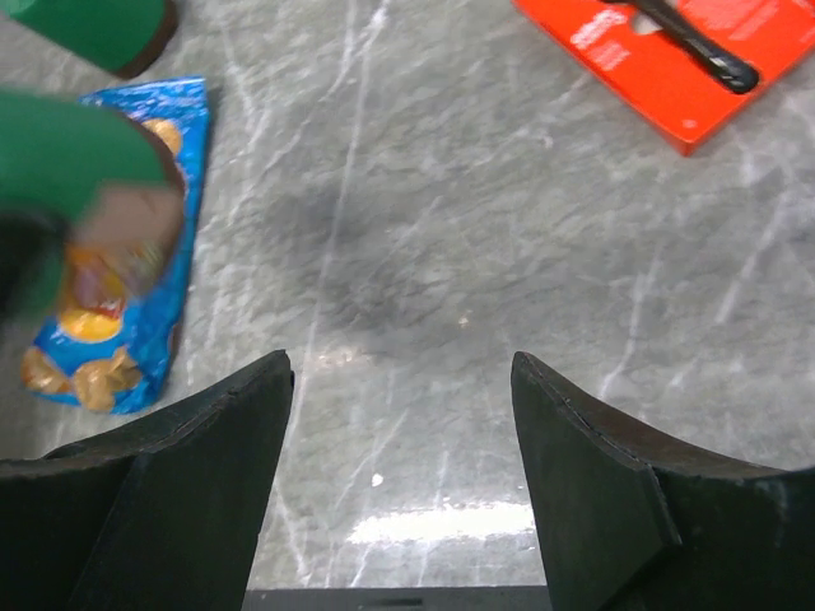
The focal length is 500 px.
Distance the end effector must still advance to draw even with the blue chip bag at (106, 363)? 0.159 metres
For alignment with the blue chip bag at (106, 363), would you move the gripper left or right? Left
